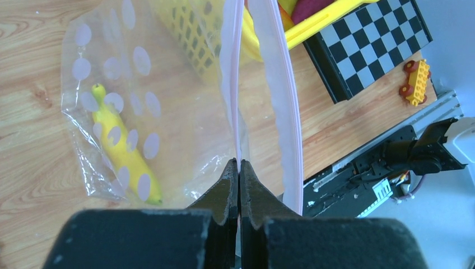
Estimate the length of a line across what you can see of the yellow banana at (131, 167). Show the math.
Actual span ≈ 15.4 cm
Edge pixels: (98, 109), (152, 203)
Span in the image = √((152 - 98)² + (203 - 109)²) = 108 px
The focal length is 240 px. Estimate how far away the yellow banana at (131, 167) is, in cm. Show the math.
Depth = focal length · actual span / span in the image = 240 · 15.4 / 108 = 34.2 cm
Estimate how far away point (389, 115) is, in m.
0.547
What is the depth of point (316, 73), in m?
0.483
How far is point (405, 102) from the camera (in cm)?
57.0
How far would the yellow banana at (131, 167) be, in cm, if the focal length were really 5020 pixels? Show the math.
Depth = focal length · actual span / span in the image = 5020 · 15.4 / 108 = 715.8 cm
